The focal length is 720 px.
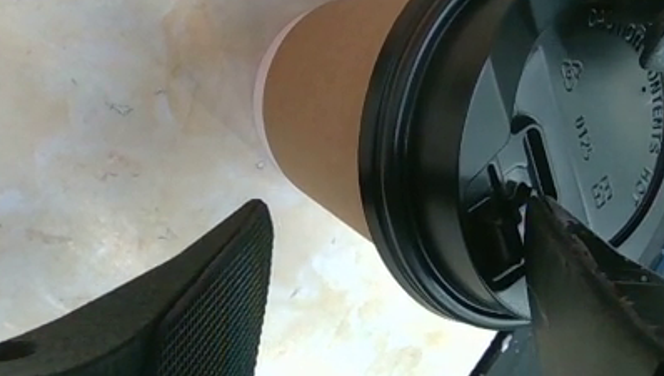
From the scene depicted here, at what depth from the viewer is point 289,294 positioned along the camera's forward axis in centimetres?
24.5

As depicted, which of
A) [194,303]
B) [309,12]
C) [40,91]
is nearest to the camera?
[194,303]

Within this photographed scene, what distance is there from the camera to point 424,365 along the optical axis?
0.284 metres

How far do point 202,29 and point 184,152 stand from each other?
3.6 centimetres

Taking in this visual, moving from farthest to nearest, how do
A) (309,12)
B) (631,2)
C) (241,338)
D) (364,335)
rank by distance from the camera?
(364,335) → (309,12) → (631,2) → (241,338)

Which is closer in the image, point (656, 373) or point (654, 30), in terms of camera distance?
point (656, 373)

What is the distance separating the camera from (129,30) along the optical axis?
0.200 metres

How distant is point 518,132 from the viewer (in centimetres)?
14.0

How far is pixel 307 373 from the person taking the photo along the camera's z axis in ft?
0.839

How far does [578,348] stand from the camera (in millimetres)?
103

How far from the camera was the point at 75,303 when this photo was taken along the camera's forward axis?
8.26 inches

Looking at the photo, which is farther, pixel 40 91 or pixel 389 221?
pixel 40 91

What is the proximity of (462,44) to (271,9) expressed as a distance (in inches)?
3.98

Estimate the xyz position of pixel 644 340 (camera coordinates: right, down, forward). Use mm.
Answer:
(34, 16, 76)

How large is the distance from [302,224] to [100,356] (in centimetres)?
16.8

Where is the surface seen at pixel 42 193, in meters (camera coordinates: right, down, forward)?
(-0.076, 0.001, 0.198)

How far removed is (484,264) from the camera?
139 mm

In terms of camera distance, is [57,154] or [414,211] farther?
[57,154]

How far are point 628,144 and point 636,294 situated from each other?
0.080 m

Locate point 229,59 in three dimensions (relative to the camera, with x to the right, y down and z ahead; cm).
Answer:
(-3.0, -3.9, 21.6)

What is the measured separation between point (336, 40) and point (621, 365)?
0.112 m

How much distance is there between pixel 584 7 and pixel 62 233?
5.78 inches

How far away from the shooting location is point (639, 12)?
0.146m
